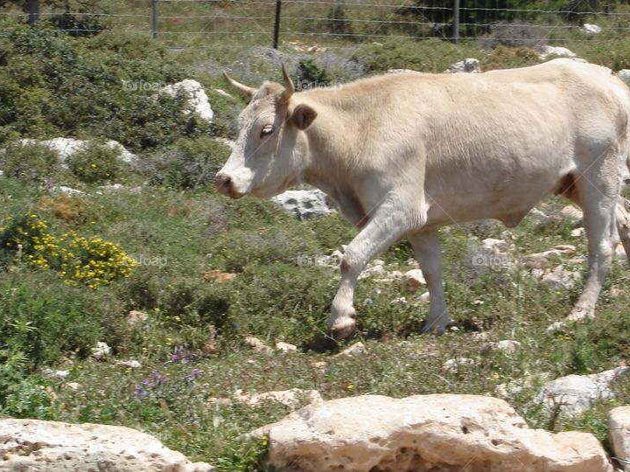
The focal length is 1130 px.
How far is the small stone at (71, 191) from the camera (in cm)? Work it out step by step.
Edges: (54, 186), (84, 195)
Physical size ≈ 37.9 cm
Size in pixels = √((84 − 54)² + (195 − 186)²) = 31 px
Distance = focal length × physical size ÷ size in pixels = 1130 × 37.9 ÷ 31 = 1381.5 cm
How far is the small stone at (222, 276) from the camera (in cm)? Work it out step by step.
Edges: (204, 274), (234, 279)
Physical size ≈ 31.3 cm
Size in pixels = √((234 − 204)² + (279 − 274)²) = 30 px
Distance = focal length × physical size ÷ size in pixels = 1130 × 31.3 ÷ 30 = 1179.0 cm
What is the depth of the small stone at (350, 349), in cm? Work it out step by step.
Edges: (339, 354), (361, 342)
Physical size ≈ 20.9 cm
Size in pixels = √((361 − 339)² + (354 − 342)²) = 25 px
Distance = focal length × physical size ÷ size in pixels = 1130 × 20.9 ÷ 25 = 944.7 cm
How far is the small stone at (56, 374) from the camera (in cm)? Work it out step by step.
Edges: (42, 371), (69, 374)
Physical size ≈ 19.8 cm
Size in pixels = √((69 − 42)² + (374 − 371)²) = 27 px
Distance = focal length × physical size ÷ size in pixels = 1130 × 19.8 ÷ 27 = 828.7 cm
